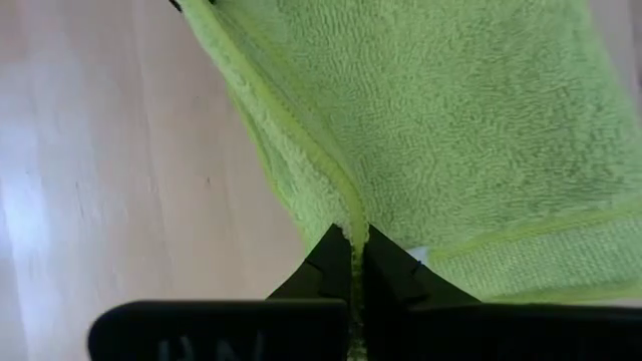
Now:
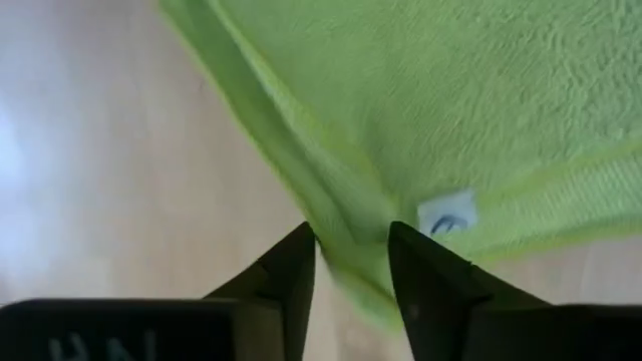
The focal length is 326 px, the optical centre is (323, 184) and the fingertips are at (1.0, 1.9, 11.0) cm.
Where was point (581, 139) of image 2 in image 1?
[517, 214]
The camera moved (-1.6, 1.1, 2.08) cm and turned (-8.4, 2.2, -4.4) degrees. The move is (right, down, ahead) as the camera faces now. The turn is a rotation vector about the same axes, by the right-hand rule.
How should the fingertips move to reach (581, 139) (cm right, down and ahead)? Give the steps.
Match in image 1: (517, 214)
Lens distortion: small
Corrected for the turn = (517, 214) rotated by (8.4, -2.2, 4.4) degrees = (498, 180)
Parallax in x = 498 - 581 = -83 px
Pixels from centre = 498 - 323 = 175 px
Depth = (focal length · move right - pixels from centre · move ahead) / parallax = (326 · (-1.6) - 175 · 2.08) / (-83) = (-521.6 - 364) / (-83) = -885.6 / (-83) = 10.7 cm
Right of the camera = (x - centre x) · depth / focal length = (581 - 323) · 10.7 / 326 = 8.5 cm
Down from the camera = (y - centre y) · depth / focal length = (139 - 184) · 10.7 / 326 = -1.5 cm
Offset = (right, down, depth) - fingertips = (8.5, -1.5, 10.7) - (1.0, 1.9, 11.0) = (7.5, -3.4, -0.3) cm
Between the fingers? no
